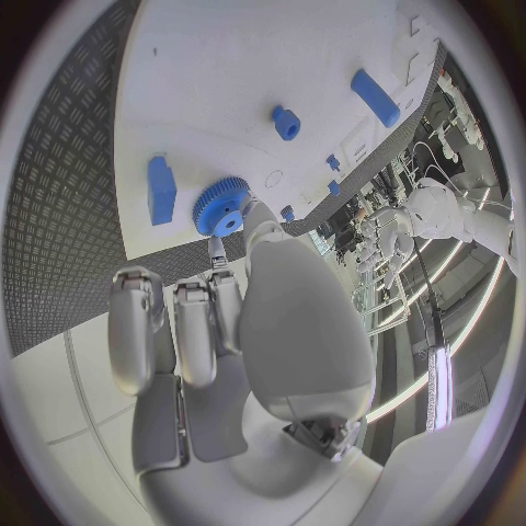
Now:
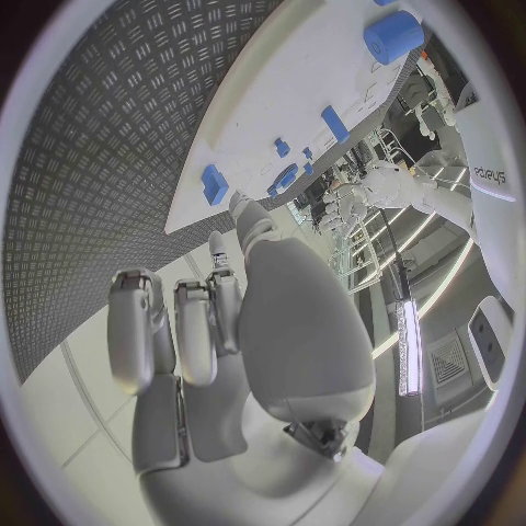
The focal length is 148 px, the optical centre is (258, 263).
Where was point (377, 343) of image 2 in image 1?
[400, 389]
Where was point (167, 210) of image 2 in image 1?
[119, 231]
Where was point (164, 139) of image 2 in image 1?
[70, 123]
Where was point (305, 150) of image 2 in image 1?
[329, 159]
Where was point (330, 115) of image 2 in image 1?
[364, 81]
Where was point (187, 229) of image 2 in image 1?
[166, 256]
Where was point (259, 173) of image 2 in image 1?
[262, 185]
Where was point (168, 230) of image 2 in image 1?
[131, 256]
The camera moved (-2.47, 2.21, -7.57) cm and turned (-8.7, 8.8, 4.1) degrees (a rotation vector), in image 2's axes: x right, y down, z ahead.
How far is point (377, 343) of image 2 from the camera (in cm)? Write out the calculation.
In image 1: (400, 389)
Lens distortion: too large to triangulate
Depth ~ 201.3 cm
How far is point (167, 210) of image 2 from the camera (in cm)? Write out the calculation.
In image 1: (119, 231)
Lens distortion: too large to triangulate
Depth ~ 14.0 cm
